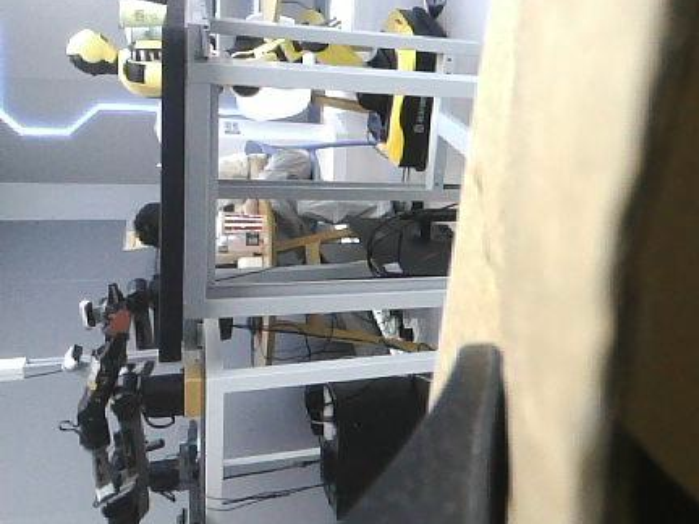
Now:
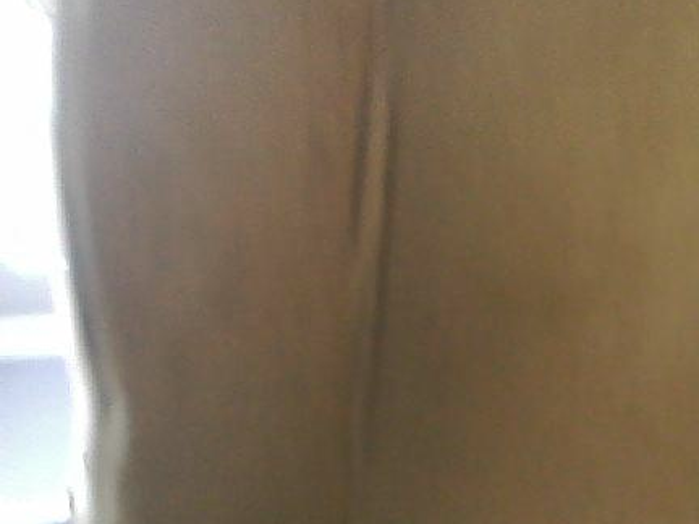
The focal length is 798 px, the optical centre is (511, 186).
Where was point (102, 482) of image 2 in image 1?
moved
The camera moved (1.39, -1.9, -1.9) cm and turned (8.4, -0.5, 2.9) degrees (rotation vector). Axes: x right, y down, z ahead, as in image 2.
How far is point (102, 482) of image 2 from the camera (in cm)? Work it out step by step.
Match in image 1: it moved, so can't triangulate
Depth ≈ 8.3 cm
